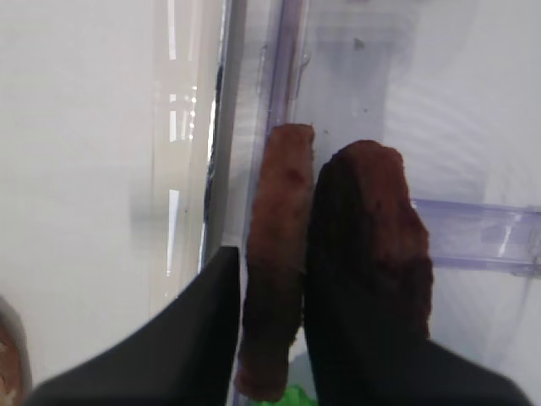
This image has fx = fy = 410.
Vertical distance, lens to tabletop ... 7 inches
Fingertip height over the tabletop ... 3 inches
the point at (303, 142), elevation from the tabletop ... 3 inches
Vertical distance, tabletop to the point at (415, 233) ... 4 inches
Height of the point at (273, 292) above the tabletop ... 4 inches
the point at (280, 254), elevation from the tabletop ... 4 inches
